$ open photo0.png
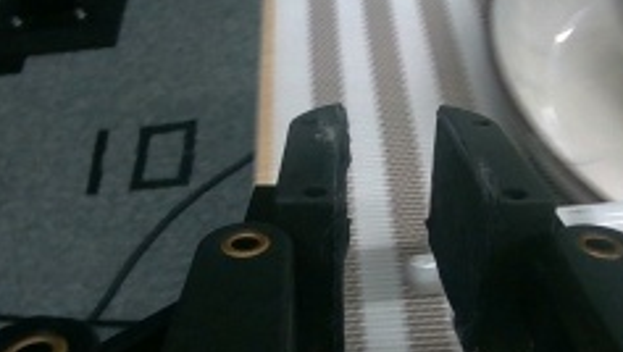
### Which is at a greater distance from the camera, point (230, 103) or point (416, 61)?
Point (230, 103)

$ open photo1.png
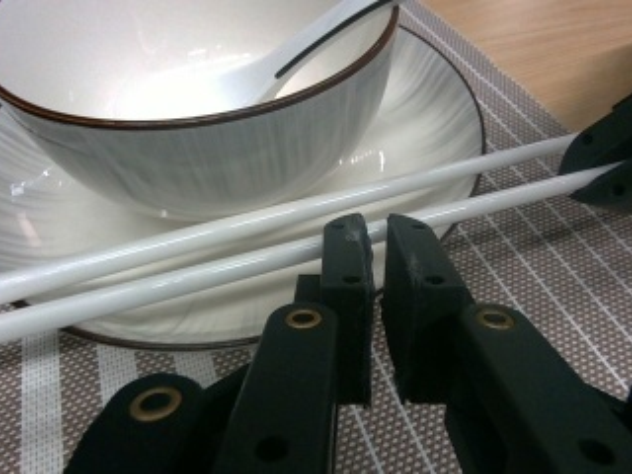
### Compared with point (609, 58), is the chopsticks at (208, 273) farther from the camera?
No

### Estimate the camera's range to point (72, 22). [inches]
5.6 inches

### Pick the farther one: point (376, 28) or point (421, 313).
Point (376, 28)

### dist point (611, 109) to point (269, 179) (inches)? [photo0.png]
4.5 inches

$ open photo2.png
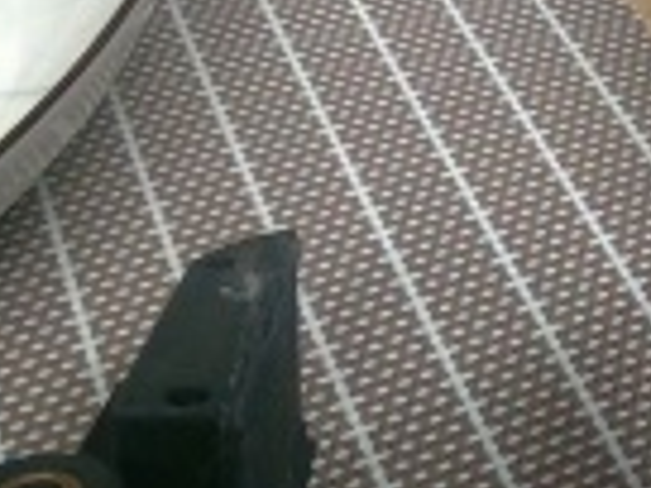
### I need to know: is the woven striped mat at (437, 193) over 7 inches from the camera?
No

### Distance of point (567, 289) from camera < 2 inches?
No

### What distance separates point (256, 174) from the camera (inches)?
5.5 inches

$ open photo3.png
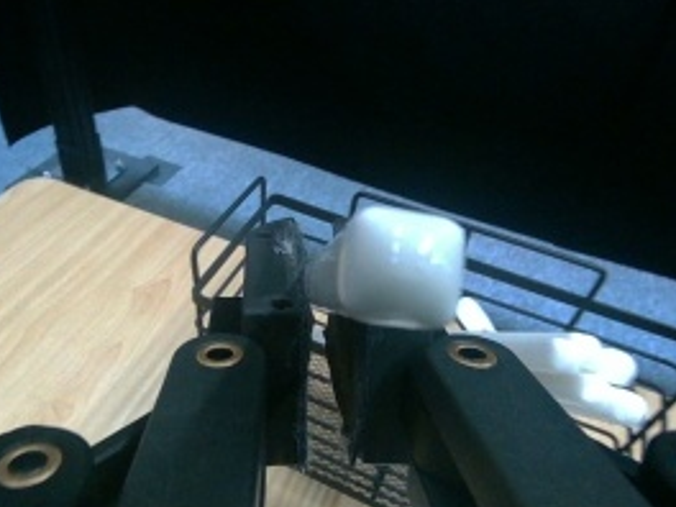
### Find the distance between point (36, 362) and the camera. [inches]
13.3 inches

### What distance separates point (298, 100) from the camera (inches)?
47.9 inches

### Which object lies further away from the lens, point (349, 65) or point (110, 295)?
Point (349, 65)

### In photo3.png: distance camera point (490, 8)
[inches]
38.7 inches

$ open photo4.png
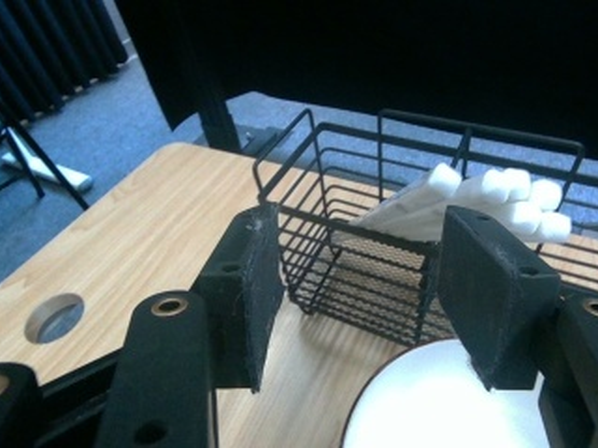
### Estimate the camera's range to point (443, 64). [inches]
40.9 inches

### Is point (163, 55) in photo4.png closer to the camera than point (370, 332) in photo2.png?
No

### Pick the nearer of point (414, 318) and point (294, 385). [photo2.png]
Point (294, 385)

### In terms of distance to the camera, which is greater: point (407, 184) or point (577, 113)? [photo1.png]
Point (577, 113)

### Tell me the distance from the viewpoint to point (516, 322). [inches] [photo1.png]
2.6 inches

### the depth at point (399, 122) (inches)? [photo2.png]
5.6 inches

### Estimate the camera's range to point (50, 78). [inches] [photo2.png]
5.4 inches

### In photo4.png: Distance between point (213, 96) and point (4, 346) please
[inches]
46.9 inches

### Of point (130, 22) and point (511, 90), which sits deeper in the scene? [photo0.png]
Point (130, 22)

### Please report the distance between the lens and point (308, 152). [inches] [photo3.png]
50.9 inches

